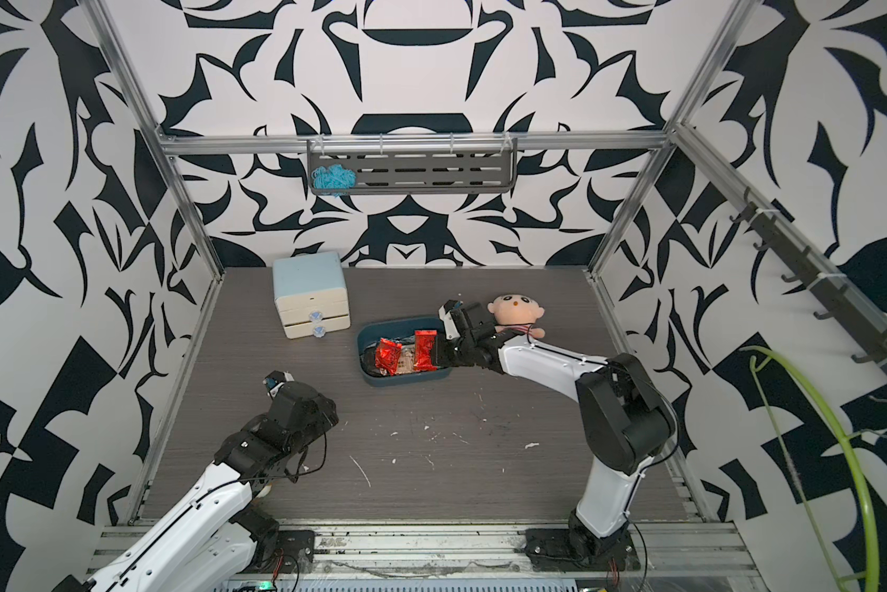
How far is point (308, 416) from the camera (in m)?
0.629
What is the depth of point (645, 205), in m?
1.047
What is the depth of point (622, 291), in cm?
114.0
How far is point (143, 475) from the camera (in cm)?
89.4
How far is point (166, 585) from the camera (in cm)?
45.4
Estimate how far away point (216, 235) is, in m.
1.163
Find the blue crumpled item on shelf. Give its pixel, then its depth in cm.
(335, 178), 92.0 cm
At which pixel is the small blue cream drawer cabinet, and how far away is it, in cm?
(310, 293), 96.7 cm
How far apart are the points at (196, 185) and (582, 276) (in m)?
1.133
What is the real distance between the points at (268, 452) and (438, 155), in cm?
74.6
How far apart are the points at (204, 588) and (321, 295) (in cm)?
60.2
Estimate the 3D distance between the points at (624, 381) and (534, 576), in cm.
43.5
